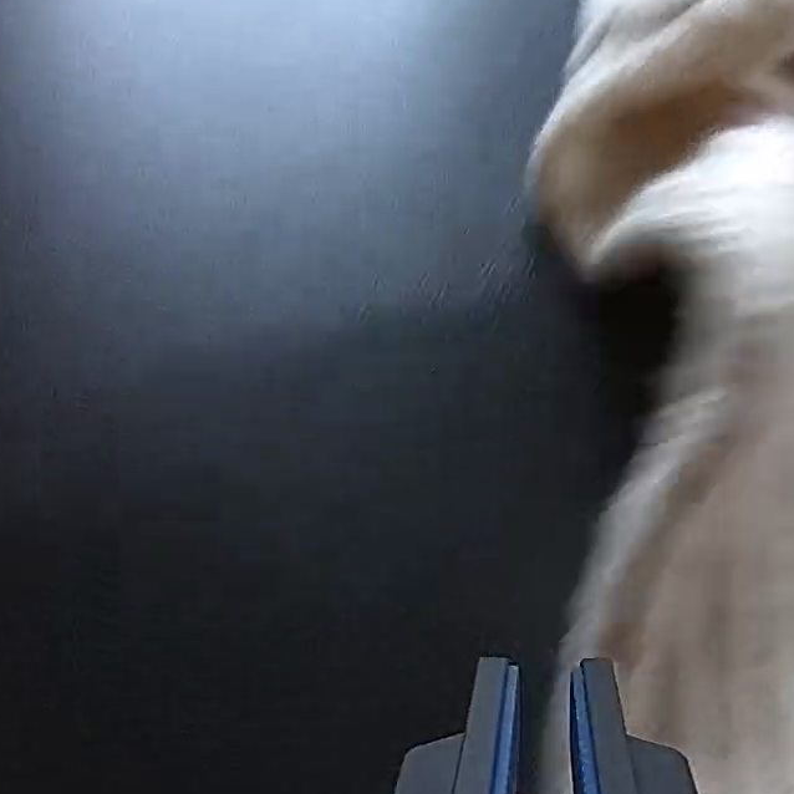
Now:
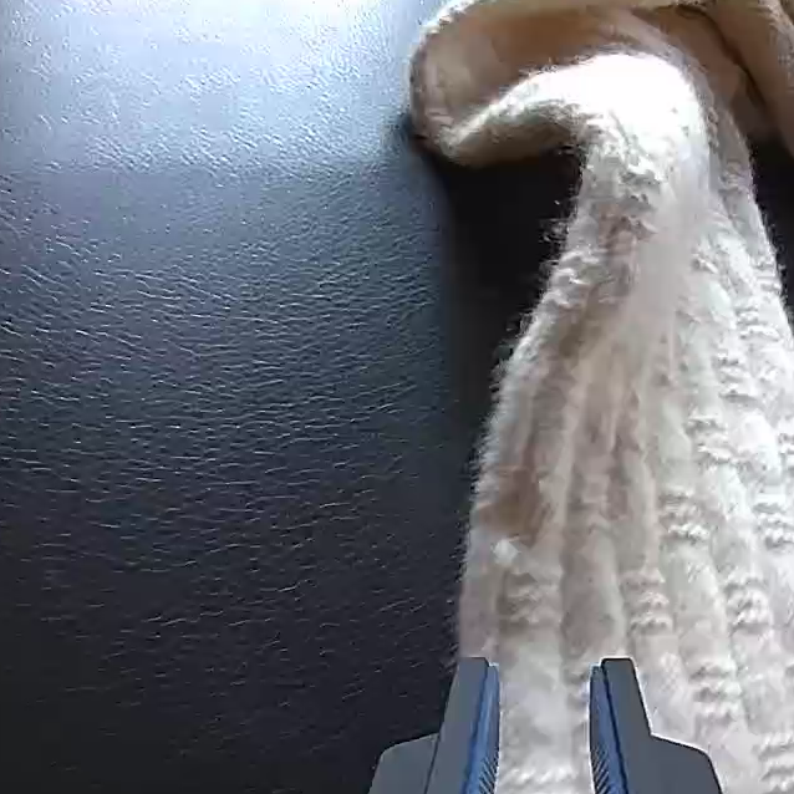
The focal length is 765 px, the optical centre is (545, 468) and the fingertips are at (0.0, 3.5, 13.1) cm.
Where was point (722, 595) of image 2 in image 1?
out of view
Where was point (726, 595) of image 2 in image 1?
out of view
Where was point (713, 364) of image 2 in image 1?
out of view
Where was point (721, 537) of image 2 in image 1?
out of view
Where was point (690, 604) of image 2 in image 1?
[785, 709]
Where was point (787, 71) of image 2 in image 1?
out of view
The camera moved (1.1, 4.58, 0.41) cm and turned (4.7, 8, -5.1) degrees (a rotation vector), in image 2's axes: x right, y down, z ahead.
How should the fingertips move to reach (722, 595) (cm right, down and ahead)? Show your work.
In image 1: out of view, so can't triangulate
Estimated depth ~ 15.8 cm
Right of the camera ~ 3.8 cm
Down from the camera ~ 2.7 cm
Offset = (right, down, depth) - fingertips = (3.8, 2.7, 15.8) - (0.0, 3.5, 13.1) = (3.8, -0.8, 2.7) cm
Between the fingers? no
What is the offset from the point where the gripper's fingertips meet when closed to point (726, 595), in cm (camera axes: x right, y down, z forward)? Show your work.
In image 1: out of view, so can't triangulate
Estimated depth ~ 15.9 cm
Right of the camera ~ 3.9 cm
Down from the camera ~ 2.7 cm
Offset = (right, down, depth) - fingertips = (3.9, 2.7, 15.9) - (0.0, 3.5, 13.1) = (3.9, -0.8, 2.8) cm
Between the fingers? no
